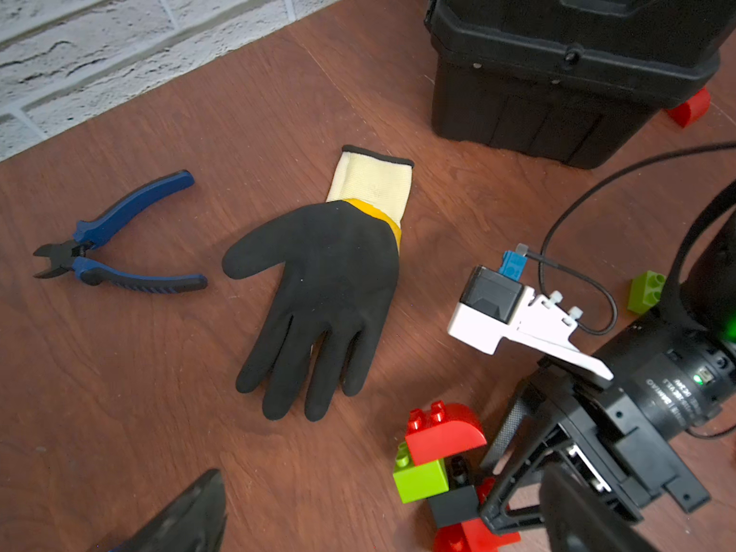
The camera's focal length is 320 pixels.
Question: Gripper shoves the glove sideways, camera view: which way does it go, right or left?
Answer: Left

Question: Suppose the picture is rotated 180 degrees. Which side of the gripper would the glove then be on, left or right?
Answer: Right

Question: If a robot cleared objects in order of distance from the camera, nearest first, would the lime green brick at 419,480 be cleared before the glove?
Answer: Yes

